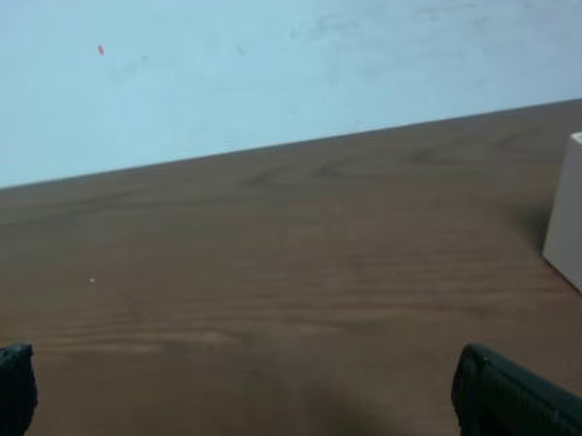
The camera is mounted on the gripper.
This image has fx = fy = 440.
Has point [323, 154] got more than 80 cm of space between it and the camera? no
What's the distance from my viewpoint to point [56, 159]? roughly 58.4 cm
So which is further, point [338, 293] or point [288, 429]? point [338, 293]
Let me know the depth of point [0, 307]. roughly 37.8 cm
Point [461, 218] to point [78, 0], how far? roughly 47.5 cm
